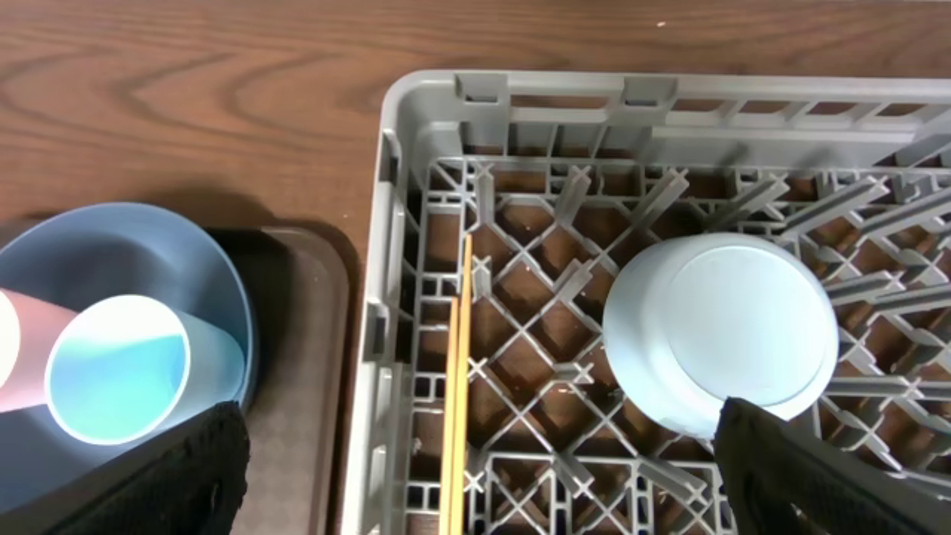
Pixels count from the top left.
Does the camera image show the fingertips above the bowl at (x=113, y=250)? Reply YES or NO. NO
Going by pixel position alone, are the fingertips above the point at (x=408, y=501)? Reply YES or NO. YES
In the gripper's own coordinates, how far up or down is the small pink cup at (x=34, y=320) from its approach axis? down 6.9 centimetres
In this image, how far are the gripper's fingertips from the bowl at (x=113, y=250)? 36.2 centimetres
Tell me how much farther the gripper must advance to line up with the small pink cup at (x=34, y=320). 15.9 centimetres
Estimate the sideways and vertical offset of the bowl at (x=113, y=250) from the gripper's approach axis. left 26.0 centimetres, then down 6.2 centimetres
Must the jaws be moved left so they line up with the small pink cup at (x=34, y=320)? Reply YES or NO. YES
